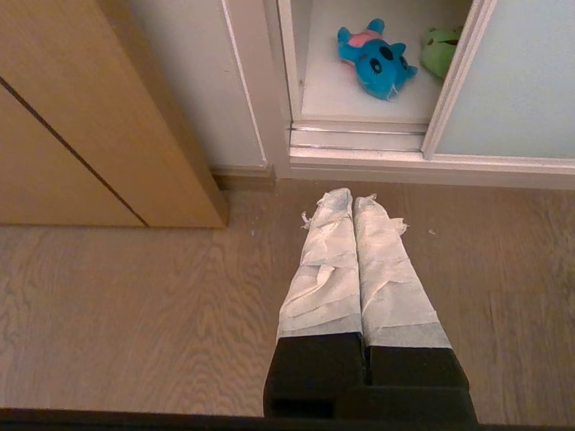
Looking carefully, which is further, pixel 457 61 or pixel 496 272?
pixel 496 272

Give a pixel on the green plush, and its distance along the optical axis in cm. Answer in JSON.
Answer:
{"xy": [438, 50], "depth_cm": 77.9}

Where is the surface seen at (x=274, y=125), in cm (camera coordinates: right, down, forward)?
(-2.3, -15.9, 69.4)

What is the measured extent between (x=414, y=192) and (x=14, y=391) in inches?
33.29

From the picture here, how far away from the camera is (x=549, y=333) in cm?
67.1

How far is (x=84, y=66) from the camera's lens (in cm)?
42.2

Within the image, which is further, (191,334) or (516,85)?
(191,334)

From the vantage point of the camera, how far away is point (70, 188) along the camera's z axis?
0.673 m

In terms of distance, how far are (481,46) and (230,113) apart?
0.393m

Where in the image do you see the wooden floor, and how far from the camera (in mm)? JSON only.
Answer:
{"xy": [107, 330], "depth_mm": 748}

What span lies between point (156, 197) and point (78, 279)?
274mm

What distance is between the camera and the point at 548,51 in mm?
523

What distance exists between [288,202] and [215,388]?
15.15 inches

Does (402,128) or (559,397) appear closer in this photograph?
(559,397)

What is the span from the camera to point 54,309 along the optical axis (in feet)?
2.541

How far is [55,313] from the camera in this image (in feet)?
2.529

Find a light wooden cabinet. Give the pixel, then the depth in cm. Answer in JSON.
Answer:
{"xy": [48, 120], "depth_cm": 50.8}

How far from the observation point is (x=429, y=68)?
0.819m

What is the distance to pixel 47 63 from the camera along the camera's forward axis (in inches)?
16.66

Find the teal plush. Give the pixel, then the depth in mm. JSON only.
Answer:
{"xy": [374, 60], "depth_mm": 764}

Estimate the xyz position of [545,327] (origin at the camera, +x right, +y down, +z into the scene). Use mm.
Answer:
(471, 205, 676)
